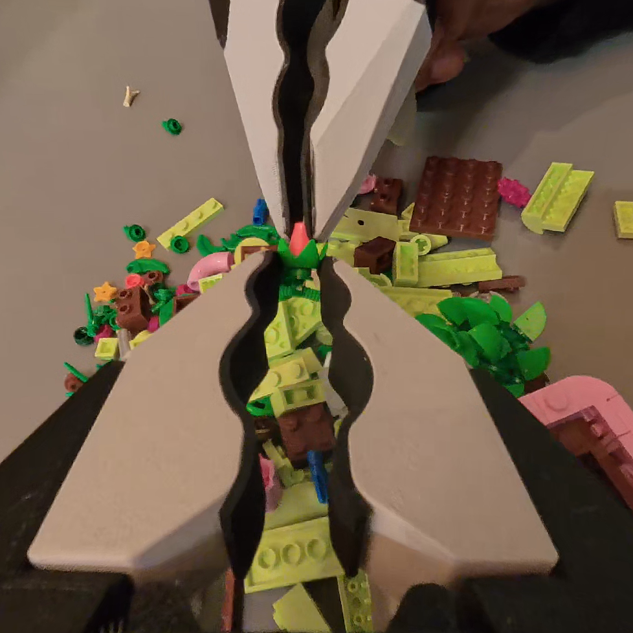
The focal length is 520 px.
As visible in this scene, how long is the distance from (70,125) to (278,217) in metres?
0.199

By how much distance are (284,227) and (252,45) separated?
2.21 inches

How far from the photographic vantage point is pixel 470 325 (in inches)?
5.99

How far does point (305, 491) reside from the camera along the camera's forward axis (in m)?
0.159

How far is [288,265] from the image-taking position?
0.143 m

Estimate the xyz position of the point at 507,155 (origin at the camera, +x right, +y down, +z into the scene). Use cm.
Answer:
(8.4, -7.1, 23.4)

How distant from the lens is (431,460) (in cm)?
7.8

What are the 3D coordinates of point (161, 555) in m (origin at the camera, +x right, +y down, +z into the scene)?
(-0.019, 0.030, 0.064)

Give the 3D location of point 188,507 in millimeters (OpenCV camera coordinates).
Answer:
(-17, 26, 70)

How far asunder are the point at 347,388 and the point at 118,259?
0.522ft

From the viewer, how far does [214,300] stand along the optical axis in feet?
0.370

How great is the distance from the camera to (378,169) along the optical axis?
0.784ft

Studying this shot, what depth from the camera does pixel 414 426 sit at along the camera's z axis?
84 millimetres

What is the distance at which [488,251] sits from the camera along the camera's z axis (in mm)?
200

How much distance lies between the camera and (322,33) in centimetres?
16.6
